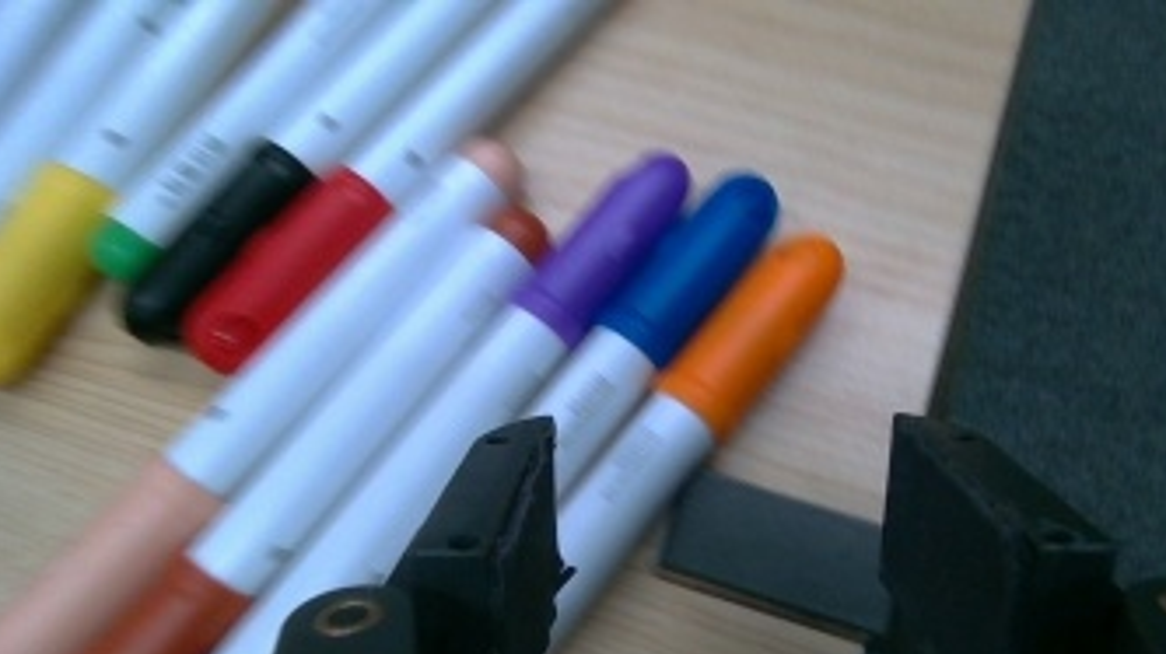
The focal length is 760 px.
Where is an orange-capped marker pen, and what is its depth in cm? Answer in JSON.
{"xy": [744, 344], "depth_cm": 14.8}
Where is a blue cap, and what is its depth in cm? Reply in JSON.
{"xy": [702, 257], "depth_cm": 15.3}
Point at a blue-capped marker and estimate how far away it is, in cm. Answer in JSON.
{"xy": [649, 320], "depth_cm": 14.7}
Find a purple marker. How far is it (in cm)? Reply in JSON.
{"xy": [351, 550], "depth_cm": 13.4}
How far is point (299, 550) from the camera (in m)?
0.14
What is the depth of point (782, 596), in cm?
14.1
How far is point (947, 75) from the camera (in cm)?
18.1
